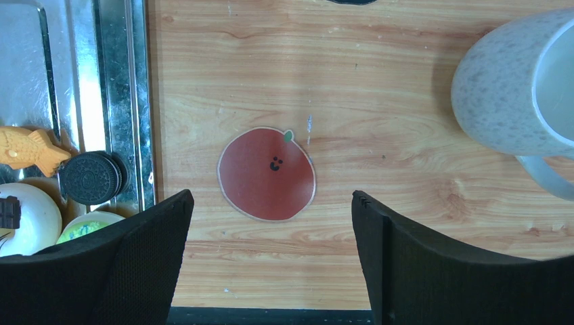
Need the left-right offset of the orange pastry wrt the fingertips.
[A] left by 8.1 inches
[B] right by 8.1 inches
[A] left by 8.1 inches
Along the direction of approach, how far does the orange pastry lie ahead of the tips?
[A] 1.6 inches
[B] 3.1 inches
[B] 3.1 inches
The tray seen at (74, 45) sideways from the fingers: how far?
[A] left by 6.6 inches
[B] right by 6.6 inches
[A] left by 6.6 inches
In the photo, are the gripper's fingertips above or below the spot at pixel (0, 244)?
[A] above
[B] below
[A] above
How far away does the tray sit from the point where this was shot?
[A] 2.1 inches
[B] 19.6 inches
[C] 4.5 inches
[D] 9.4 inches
[D] 9.4 inches
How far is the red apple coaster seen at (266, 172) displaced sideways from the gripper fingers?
Left by 0.4 inches.
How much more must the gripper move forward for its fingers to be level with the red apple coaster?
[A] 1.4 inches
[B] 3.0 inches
[B] 3.0 inches
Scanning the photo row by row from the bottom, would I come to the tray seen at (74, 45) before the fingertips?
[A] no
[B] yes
[A] no
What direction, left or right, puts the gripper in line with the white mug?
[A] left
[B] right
[B] right
